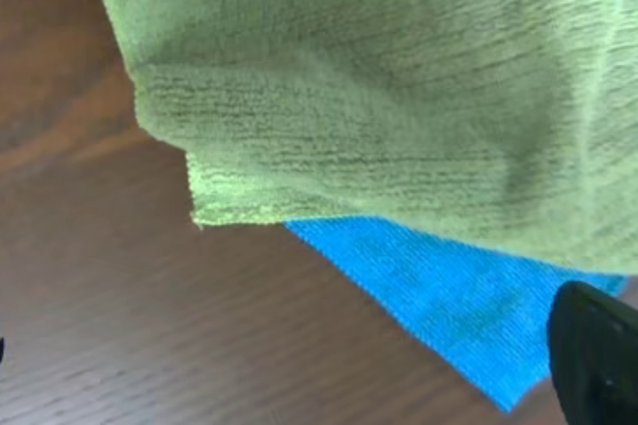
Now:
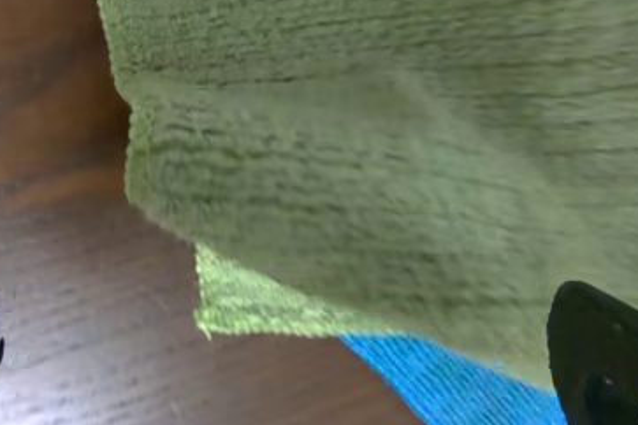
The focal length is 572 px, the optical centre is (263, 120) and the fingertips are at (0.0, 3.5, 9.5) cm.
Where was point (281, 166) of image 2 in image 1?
[216, 94]
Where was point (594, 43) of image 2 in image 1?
[408, 15]
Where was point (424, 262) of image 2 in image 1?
[305, 141]
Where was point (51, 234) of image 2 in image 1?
[98, 175]
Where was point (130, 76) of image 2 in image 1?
[138, 72]
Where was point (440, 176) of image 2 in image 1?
[313, 96]
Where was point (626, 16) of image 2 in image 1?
out of view
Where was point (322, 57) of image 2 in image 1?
[253, 48]
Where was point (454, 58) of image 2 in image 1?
[335, 39]
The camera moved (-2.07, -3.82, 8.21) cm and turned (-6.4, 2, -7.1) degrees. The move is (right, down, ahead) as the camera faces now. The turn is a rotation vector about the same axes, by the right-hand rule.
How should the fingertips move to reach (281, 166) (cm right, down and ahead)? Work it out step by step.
Match in image 1: (216, 94)
Lens distortion: small
Without the rotation = (216, 94) rotated by (6.4, -2, 7.1) degrees = (203, 22)
Shift in y = 22 - 166 = -144 px
Pixels from centre = 22 - 120 = -98 px
Depth = (focal length × move down - pixels from centre × move ahead) / shift = (572 × (-3.82) - (-98) × 8.21) / (-144) = (-2185.04 - (-804.58)) / (-144) = -1380.46 / (-144) = 9.6 cm
Right of the camera = (x - centre x) × depth / focal length = (281 - 263) × 9.6 / 572 = 0.3 cm
Down from the camera = (y - centre y) × depth / focal length = (166 - 120) × 9.6 / 572 = 0.8 cm
Offset = (right, down, depth) - fingertips = (0.3, 0.8, 9.6) - (0.0, 3.5, 9.5) = (0.3, -2.7, 0.1) cm
Would the fingertips close on that exact spot? no
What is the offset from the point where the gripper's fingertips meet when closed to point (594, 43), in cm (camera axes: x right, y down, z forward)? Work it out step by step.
Match in image 1: (408, 15)
Lens distortion: small
Without the rotation = (408, 15) rotated by (6.4, -2, 7.1) degrees = (406, -33)
Shift in x = 406 - 594 = -188 px
Pixels from centre = 406 - 263 = 143 px
Depth = (focal length × move right - pixels from centre × move ahead) / shift = (572 × (-2.07) - 143 × 8.21) / (-188) = (-1184.04 - 1174.03) / (-188) = -2358.07 / (-188) = 12.5 cm
Right of the camera = (x - centre x) × depth / focal length = (594 - 263) × 12.5 / 572 = 7.2 cm
Down from the camera = (y - centre y) × depth / focal length = (43 - 120) × 12.5 / 572 = -1.7 cm
Offset = (right, down, depth) - fingertips = (7.2, -1.7, 12.5) - (0.0, 3.5, 9.5) = (7.2, -5.2, 3.0) cm
Would the fingertips close on that exact spot? no
